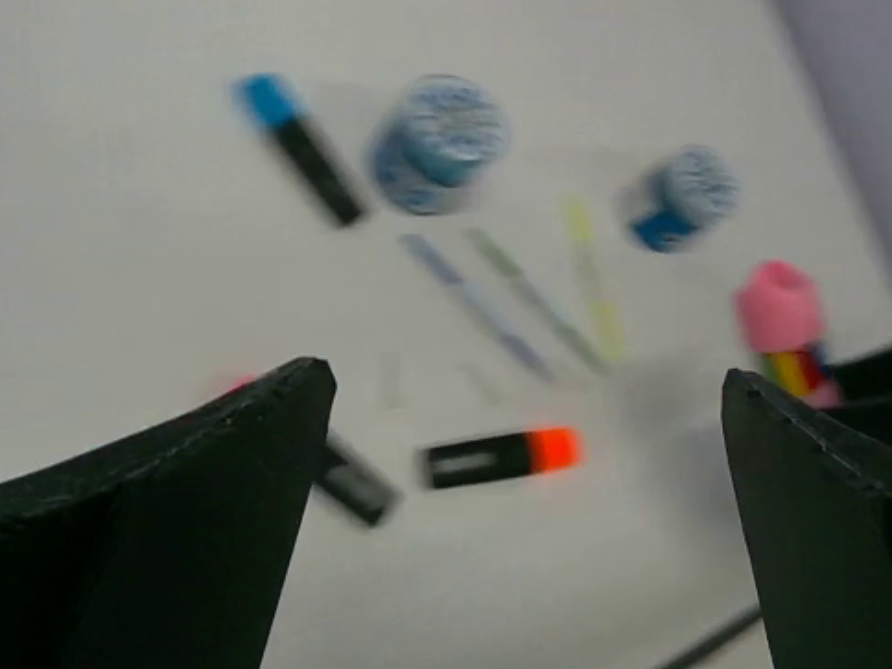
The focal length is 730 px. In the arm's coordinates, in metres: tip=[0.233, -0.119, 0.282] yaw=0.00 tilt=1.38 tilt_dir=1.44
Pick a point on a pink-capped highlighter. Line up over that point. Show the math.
Pink-capped highlighter: pixel (778, 303)
Spot straight below the gripper: (236, 536)
Error right in the picture ≈ 0.196 m
Error up in the picture ≈ 0.106 m
Picture right, in the arm's axes = (cos(yaw), sin(yaw)) = (cos(0.00), sin(0.00)) = (1.000, 0.000)
Picture up, in the arm's axes = (-sin(yaw), cos(yaw)) = (0.000, 1.000)
Move = error right × picture right + error up × picture up = 0.196 × (1.000, 0.000) + 0.106 × (0.000, 1.000) = (0.196, 0.106) m
Goal = tip + move = (0.233, -0.119) + (0.196, 0.106) = (0.429, -0.013) m
Distance to move = √(0.196² + 0.106²) = 0.223 m
Lined up before moving (within 0.02 m)? 0.223 ≥ 0.02, so no
